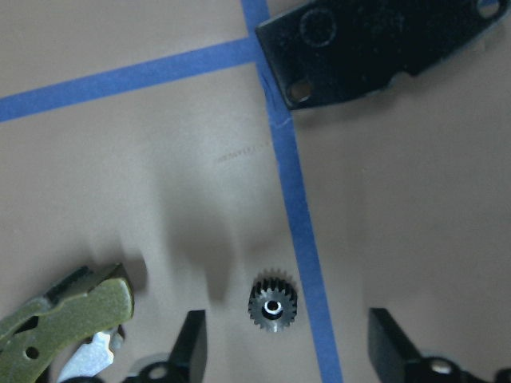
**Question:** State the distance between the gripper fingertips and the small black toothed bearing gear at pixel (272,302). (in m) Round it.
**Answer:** about 0.01 meters

